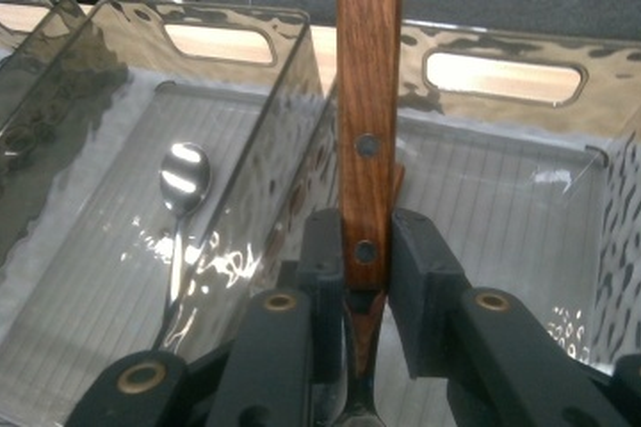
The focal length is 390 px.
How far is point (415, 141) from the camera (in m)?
0.267
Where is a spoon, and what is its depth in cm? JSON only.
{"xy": [186, 166], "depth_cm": 25.6}
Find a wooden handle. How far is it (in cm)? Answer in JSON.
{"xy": [369, 18], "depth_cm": 7.9}
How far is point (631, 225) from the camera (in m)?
0.186
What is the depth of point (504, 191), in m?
0.241
